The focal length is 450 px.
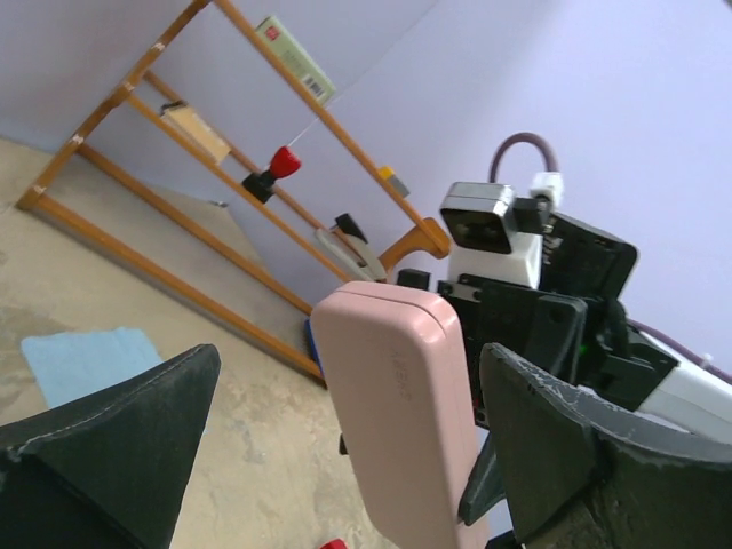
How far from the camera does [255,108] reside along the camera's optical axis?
0.769 m

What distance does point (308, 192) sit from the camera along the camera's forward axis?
0.910m

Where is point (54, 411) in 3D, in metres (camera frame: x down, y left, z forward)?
(0.026, 0.063, 0.087)

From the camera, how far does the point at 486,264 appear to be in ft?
0.953

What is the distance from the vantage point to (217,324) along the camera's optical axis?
607 mm

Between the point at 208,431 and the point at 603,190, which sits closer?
the point at 208,431

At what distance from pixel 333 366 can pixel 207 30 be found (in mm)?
573

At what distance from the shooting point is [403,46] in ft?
2.844

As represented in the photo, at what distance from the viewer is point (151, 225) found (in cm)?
62.2

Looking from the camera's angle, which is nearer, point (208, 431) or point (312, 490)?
point (208, 431)

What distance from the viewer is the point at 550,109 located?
0.784m

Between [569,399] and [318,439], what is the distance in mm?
567

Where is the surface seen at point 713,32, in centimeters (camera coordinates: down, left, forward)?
(-39.2, -54.5, 70.5)

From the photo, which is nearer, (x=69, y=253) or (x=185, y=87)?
(x=69, y=253)

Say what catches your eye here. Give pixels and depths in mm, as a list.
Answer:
- light blue cloth (85, 359): 394 mm

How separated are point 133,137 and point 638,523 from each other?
29.42 inches

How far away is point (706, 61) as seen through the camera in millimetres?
711

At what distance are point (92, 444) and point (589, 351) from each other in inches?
13.12
